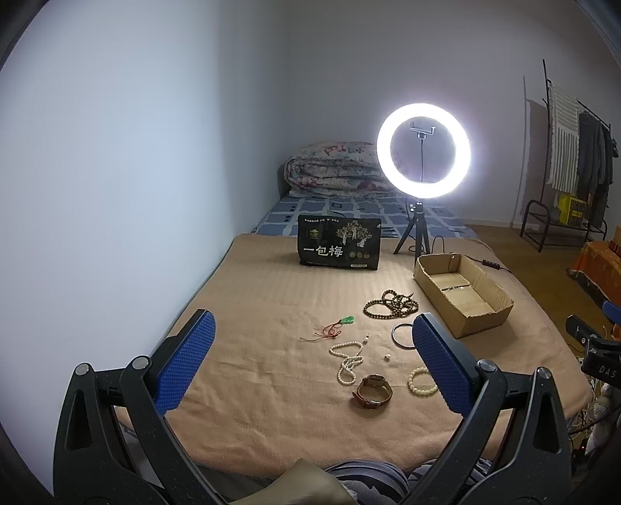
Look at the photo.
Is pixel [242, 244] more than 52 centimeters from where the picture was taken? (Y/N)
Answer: Y
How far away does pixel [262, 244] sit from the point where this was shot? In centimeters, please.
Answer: That's 83.4 centimeters.
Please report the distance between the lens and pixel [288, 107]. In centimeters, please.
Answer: 151.1 centimeters from the camera.
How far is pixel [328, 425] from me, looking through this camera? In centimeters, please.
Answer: Somewhere near 28.6 centimeters.
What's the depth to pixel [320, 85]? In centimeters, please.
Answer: I'd estimate 151.5 centimeters.
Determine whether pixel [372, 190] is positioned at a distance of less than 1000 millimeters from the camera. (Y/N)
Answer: N
